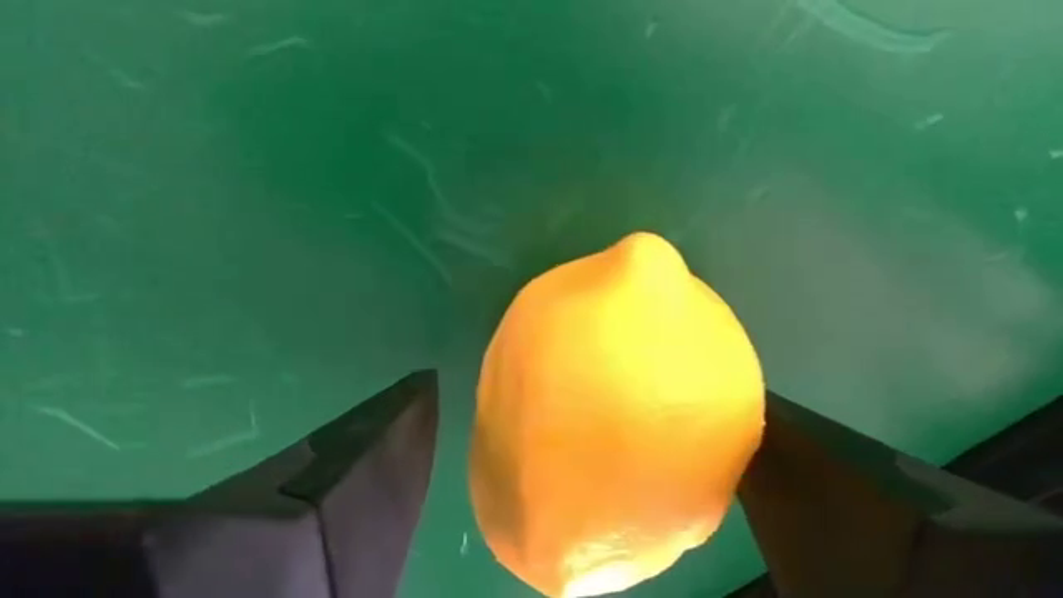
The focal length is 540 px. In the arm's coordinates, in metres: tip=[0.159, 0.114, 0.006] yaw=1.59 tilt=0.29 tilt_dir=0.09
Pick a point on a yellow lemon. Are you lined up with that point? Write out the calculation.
Yellow lemon: at (618, 431)
Going straight down, the gripper lands at: (586, 392)
Gap right in the picture ≈ 0.000 m
Gap up in the picture ≈ 0.020 m, after correcting for the viewing angle (in raw pixels, the point is below the landing spot)
Picture right, in the arm's axes = (cos(yaw), sin(yaw)) = (cos(1.59), sin(1.59)) = (-0.019, 1.000)
Picture up, in the arm's axes = (-sin(yaw), cos(yaw)) = (-1.000, -0.019)
Move = gap right × picture right + gap up × picture up = 0.000 × (-0.019, 1.000) + 0.020 × (-1.000, -0.019) = (-0.020, 0.000) m
Goal = tip + move = (0.159, 0.114) + (-0.020, 0.000) = (0.139, 0.114) m
Length of the move = √((-0.020)² + 0.000²) = 0.02000 m
Lined up (within 0.02 m)? 0.02000 ≥ 0.02, so no
